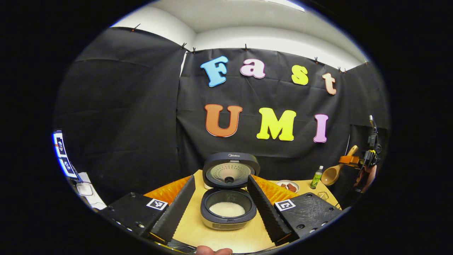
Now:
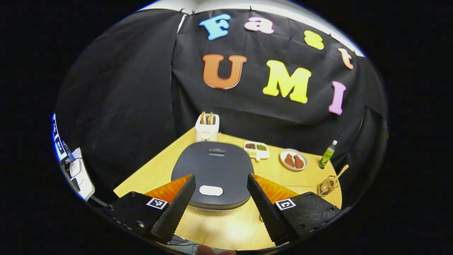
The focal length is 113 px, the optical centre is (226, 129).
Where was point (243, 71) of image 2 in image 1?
[239, 120]
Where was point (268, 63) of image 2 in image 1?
[260, 110]
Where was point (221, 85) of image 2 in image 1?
[221, 134]
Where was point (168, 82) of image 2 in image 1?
[173, 127]
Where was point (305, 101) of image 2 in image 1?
[292, 139]
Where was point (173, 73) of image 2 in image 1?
[178, 120]
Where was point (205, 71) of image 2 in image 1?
[207, 120]
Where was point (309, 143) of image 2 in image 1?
[299, 172]
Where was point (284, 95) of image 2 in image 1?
[274, 137]
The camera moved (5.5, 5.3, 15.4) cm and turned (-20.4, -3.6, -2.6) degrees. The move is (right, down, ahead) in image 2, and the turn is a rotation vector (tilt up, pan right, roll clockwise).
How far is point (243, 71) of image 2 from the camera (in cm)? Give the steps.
Same point in image 1: (239, 120)
Lens distortion: too large to triangulate
Depth ≈ 65.8 cm
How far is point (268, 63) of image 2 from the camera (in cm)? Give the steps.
Same point in image 1: (260, 110)
Lens distortion: too large to triangulate
Depth ≈ 59.7 cm
